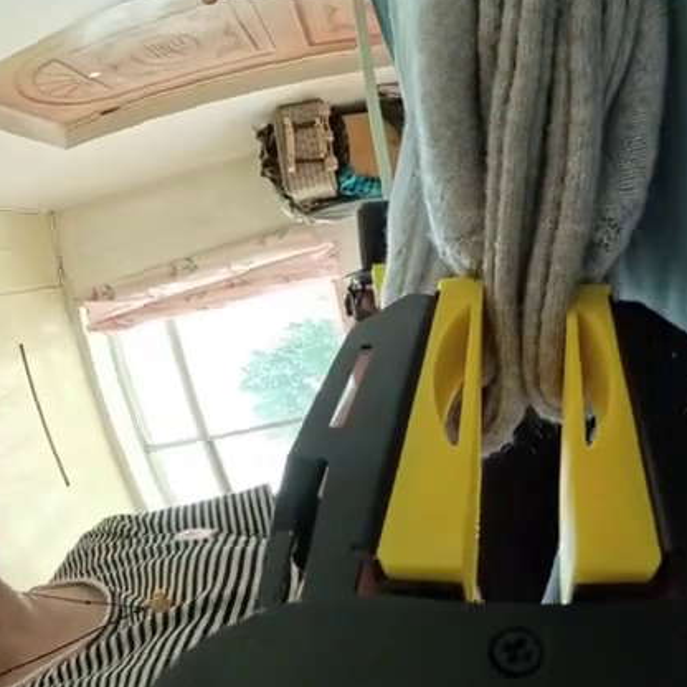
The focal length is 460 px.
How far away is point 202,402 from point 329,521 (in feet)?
12.732

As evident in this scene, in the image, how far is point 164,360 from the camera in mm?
3713

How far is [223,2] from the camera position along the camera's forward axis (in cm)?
135.4

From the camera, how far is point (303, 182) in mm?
2380

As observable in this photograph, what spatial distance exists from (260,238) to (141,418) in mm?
1869

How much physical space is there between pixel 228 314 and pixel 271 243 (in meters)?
0.697

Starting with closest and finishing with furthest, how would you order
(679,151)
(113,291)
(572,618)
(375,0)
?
(572,618) → (679,151) → (375,0) → (113,291)

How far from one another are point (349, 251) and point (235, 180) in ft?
3.114

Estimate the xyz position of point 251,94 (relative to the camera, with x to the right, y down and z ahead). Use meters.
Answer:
(-0.518, -1.165, 2.100)

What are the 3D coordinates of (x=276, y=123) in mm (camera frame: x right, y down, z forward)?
(-414, -1132, 2333)

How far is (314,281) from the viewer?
3.186 metres

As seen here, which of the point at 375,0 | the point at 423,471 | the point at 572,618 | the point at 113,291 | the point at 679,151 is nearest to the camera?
the point at 572,618

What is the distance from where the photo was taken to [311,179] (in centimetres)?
236.7

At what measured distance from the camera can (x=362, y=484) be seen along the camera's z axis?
0.075 m

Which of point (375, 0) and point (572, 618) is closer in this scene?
point (572, 618)

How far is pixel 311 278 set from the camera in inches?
124.50

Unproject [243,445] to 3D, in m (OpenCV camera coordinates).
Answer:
(-0.840, 0.813, 3.828)

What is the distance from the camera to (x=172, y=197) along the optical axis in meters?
3.206

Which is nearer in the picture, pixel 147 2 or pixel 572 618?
pixel 572 618

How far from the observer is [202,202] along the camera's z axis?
10.488 ft

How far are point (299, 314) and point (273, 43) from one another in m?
1.996

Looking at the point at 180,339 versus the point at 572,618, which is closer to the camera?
the point at 572,618

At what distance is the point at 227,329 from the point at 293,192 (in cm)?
146.3
